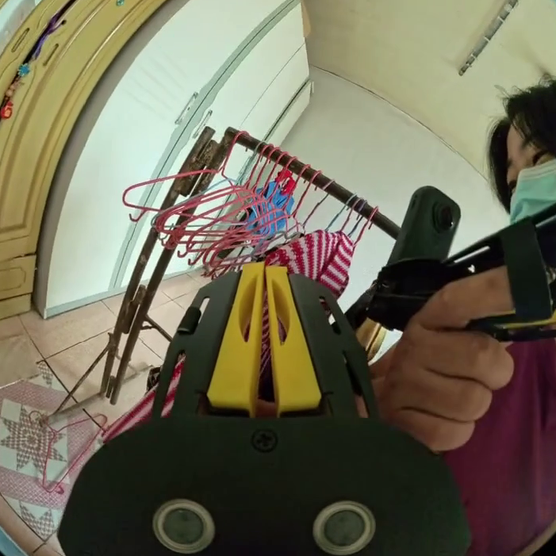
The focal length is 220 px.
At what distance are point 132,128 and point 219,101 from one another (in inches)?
39.87

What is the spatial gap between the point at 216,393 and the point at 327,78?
509.7cm

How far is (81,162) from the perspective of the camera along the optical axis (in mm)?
931

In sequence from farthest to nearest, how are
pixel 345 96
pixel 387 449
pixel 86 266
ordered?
pixel 345 96, pixel 86 266, pixel 387 449

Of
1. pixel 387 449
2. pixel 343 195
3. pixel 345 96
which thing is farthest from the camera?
pixel 345 96

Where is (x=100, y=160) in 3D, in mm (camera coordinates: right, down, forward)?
(-1176, -782, 1062)

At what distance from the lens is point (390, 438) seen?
4.8 cm

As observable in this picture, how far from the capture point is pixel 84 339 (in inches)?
56.57

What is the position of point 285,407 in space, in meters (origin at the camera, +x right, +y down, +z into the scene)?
(0.003, 0.041, 0.063)

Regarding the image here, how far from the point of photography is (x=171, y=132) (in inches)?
58.43

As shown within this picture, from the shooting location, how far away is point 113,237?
1.631m

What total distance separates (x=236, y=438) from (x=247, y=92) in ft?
9.387

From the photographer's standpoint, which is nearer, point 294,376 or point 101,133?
point 294,376

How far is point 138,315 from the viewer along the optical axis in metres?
0.957

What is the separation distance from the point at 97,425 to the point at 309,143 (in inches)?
183.42

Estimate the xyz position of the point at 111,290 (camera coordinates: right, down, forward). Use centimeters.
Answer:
(-182.2, 14.7, 202.1)

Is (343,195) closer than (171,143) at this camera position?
Yes

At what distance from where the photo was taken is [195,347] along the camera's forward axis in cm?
7.6

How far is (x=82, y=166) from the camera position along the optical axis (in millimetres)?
964

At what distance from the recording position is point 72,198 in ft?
3.364

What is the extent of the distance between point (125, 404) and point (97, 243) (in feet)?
4.362

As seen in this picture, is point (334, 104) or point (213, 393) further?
point (334, 104)

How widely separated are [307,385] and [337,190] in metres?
0.748
